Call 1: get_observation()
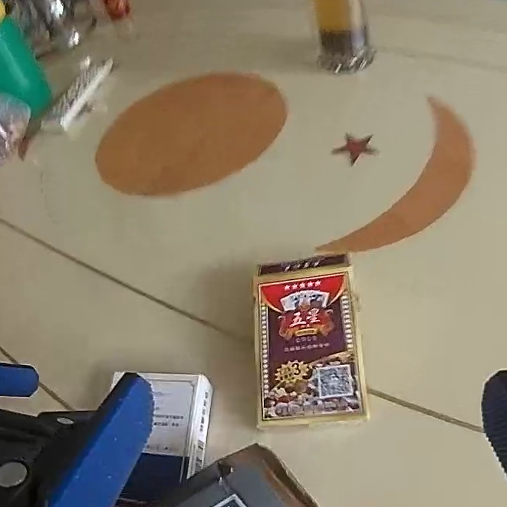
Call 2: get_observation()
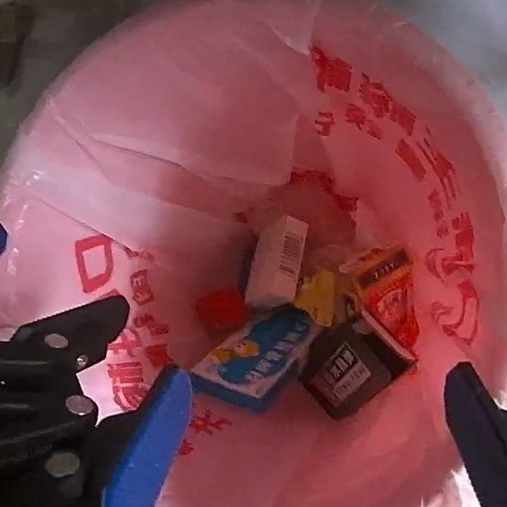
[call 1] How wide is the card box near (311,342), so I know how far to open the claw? 0.055 metres
